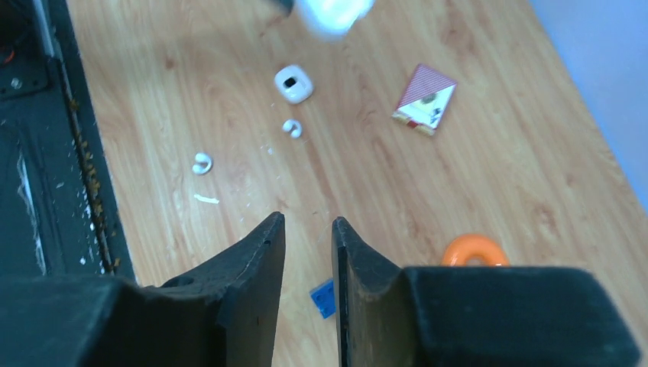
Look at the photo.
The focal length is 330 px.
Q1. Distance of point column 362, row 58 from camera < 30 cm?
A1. no

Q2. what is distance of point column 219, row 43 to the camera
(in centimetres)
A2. 48.8 cm.

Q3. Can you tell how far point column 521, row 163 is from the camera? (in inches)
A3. 19.1 in.

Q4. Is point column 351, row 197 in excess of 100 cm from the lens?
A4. no

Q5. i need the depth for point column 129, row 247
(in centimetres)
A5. It's roughly 41.7 cm from the lens.

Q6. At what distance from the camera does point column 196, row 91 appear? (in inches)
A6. I'd estimate 18.5 in.

